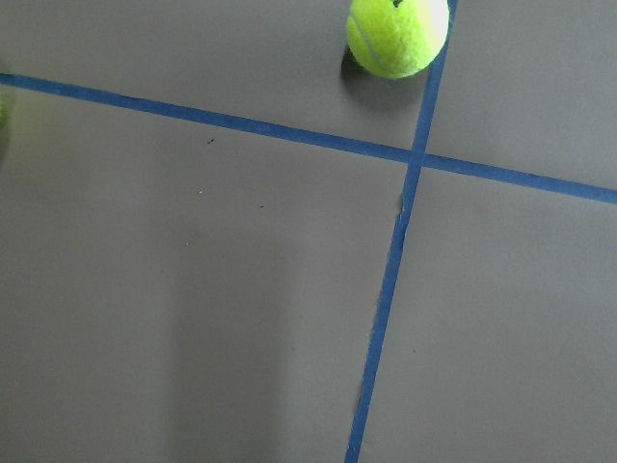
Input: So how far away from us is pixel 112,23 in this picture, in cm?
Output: 35 centimeters
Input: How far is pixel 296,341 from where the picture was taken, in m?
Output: 0.35 meters
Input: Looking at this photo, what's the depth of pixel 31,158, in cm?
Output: 36 centimeters
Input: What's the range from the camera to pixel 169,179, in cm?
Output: 35 centimeters
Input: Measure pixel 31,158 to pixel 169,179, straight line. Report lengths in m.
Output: 0.11 meters
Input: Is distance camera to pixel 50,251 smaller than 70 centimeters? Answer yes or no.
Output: yes
